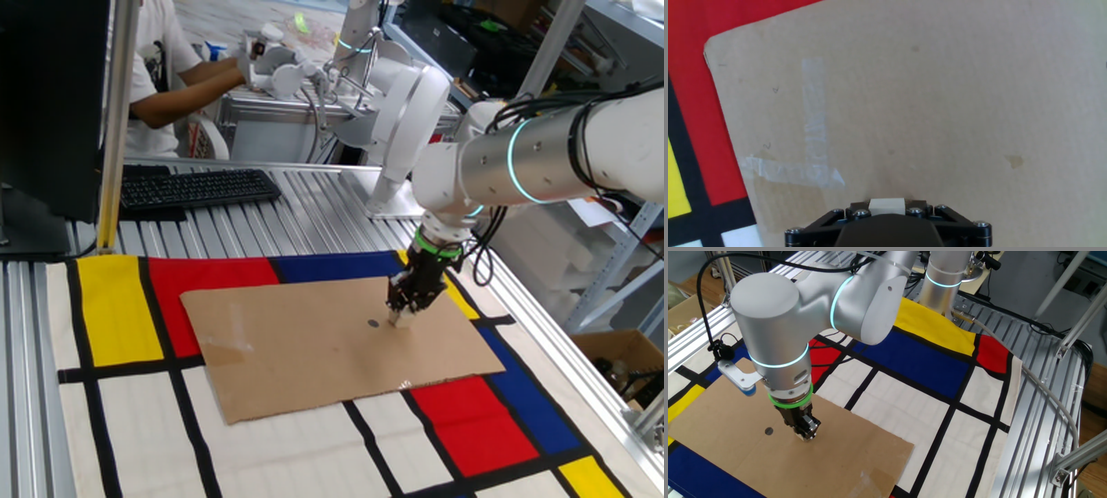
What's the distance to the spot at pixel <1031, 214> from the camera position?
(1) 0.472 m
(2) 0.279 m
(2) 0.279 m
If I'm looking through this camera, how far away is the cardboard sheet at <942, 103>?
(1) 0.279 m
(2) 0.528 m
(1) 0.279 m
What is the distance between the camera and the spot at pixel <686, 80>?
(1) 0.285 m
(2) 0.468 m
(1) 0.285 m
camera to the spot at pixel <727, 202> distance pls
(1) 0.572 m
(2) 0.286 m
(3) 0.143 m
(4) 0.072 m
(2) 0.286 m
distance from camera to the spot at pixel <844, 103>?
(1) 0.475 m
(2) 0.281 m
(2) 0.281 m
